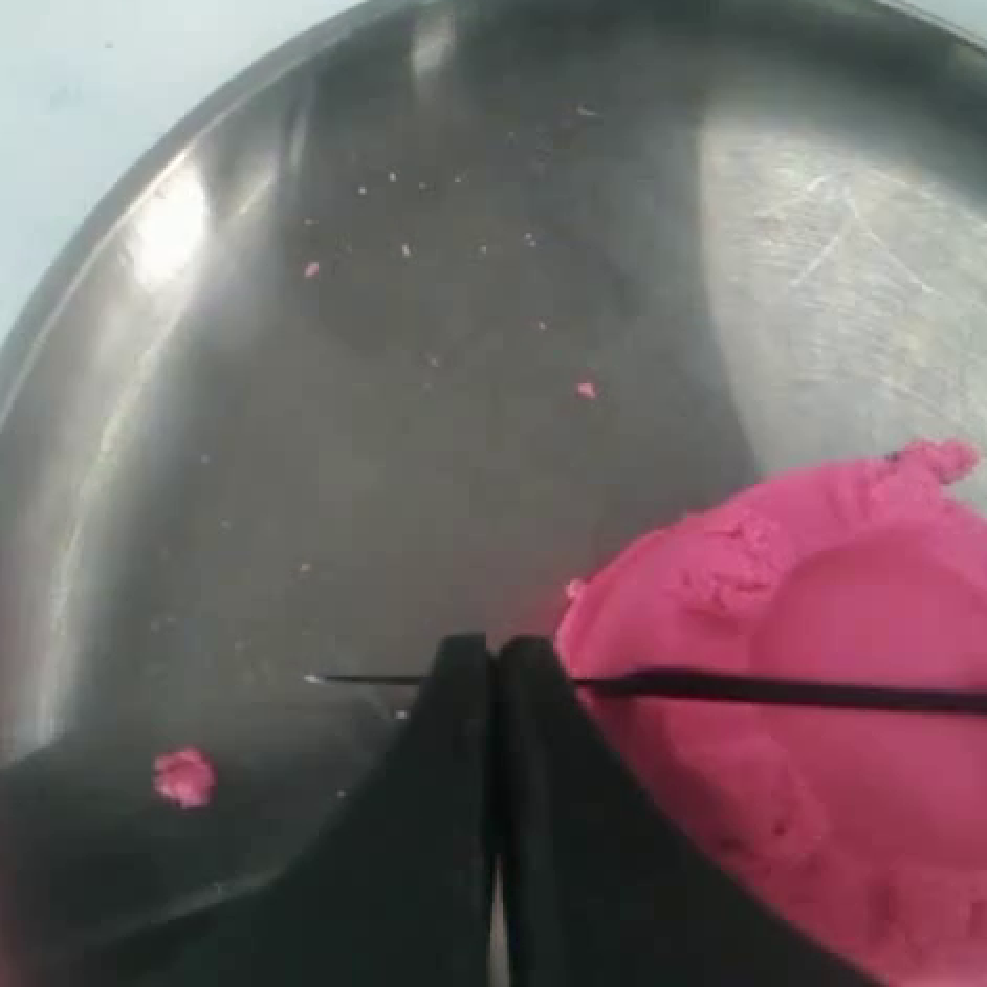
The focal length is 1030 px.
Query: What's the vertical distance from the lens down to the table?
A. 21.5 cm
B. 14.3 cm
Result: B
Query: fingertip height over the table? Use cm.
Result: 2.6 cm
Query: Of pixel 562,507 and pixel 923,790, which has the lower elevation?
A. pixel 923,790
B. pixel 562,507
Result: B
